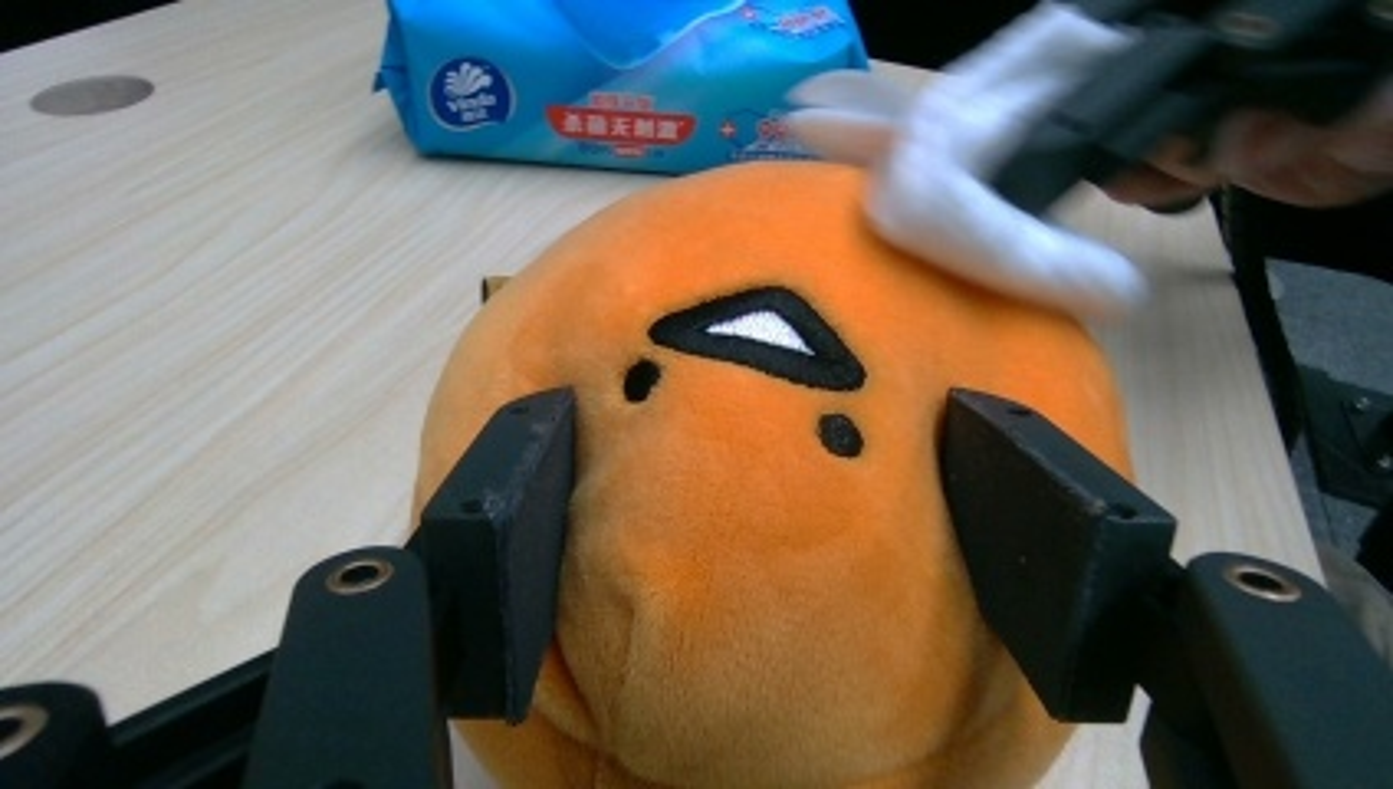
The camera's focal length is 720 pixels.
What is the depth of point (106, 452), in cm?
19.1
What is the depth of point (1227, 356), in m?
0.249
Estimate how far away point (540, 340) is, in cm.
9.7
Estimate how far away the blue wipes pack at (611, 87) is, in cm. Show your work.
True size ≈ 17.1 cm
Endpoints: (376, 87), (790, 87)
Size in the image = 790 − 376 = 414 px
Distance from the camera = focal length × true size / size in the image = 720 × 17.1 / 414 = 29.7 cm
